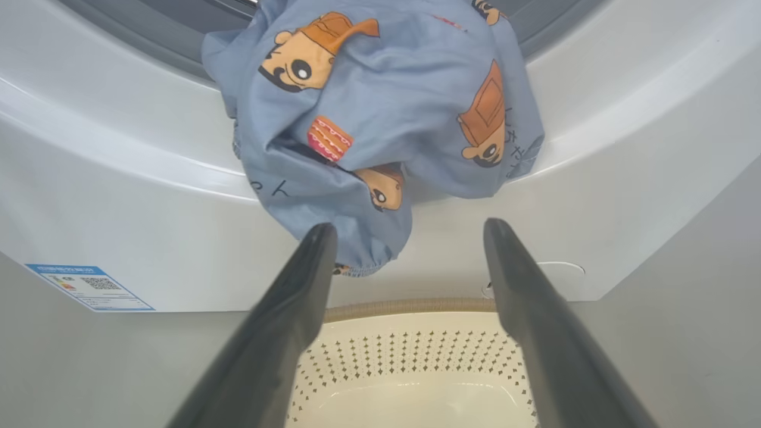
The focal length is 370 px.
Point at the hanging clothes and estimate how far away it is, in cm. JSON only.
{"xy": [384, 91], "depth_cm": 14.7}
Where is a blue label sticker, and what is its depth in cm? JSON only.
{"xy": [87, 285], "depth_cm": 32.1}
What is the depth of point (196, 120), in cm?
21.1
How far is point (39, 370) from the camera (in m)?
0.352
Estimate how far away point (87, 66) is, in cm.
17.9
